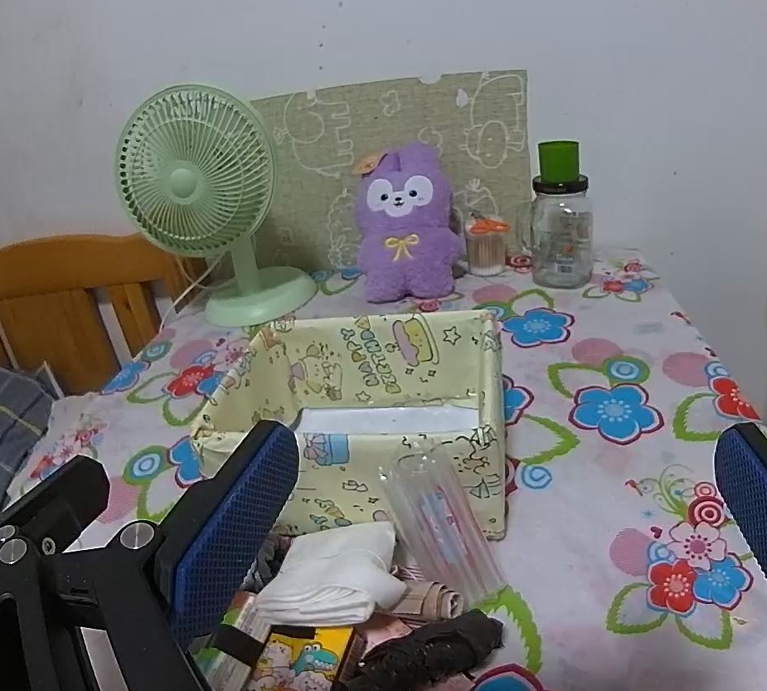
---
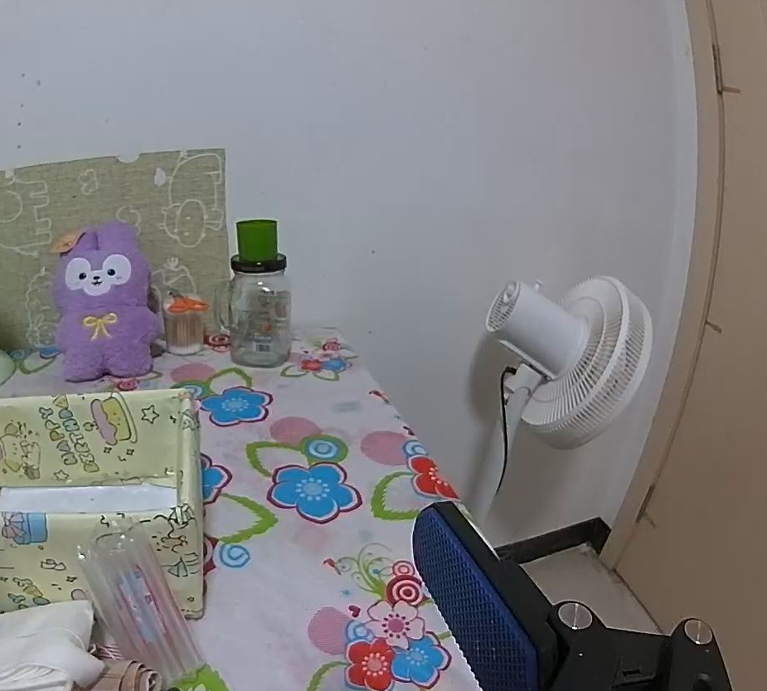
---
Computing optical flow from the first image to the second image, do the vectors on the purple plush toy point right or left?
Left
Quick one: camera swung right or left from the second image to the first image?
Left
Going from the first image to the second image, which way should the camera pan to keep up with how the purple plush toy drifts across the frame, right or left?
Left
